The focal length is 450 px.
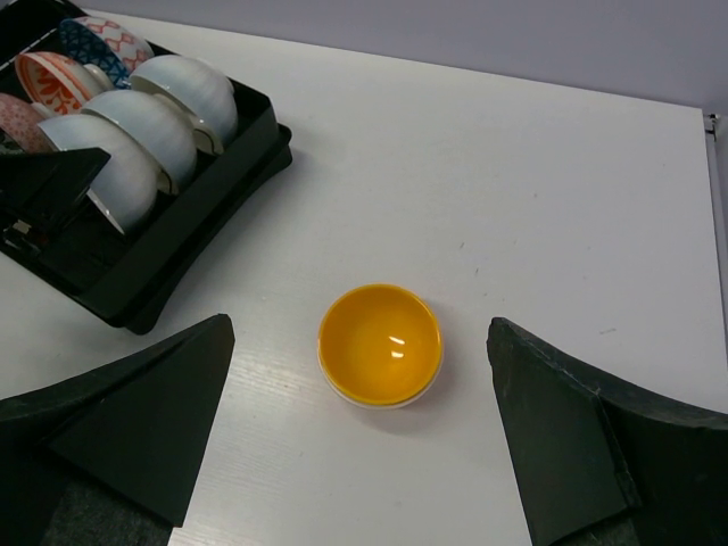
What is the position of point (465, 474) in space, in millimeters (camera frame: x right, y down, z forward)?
(87, 191, 416)

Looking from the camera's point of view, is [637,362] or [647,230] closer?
[637,362]

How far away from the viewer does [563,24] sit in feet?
1.851

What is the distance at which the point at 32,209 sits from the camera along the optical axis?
1.101 ft

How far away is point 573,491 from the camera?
8.5 centimetres

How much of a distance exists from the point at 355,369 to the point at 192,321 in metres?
0.194

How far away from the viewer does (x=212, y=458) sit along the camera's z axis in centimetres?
42.6

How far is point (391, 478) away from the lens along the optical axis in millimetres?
416

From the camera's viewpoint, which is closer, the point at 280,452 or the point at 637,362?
the point at 280,452

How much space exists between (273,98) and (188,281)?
29.6 cm

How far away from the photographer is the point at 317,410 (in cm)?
44.5

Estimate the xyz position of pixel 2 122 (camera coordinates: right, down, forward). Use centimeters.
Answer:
(-35.4, -14.2, 42.3)

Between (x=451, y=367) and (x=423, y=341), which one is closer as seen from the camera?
(x=423, y=341)

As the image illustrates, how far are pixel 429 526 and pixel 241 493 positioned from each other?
175 mm

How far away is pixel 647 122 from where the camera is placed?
0.605 m

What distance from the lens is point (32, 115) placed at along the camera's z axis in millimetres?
445

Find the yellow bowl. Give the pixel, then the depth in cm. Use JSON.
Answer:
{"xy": [379, 345], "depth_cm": 44.2}

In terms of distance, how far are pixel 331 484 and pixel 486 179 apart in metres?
0.395
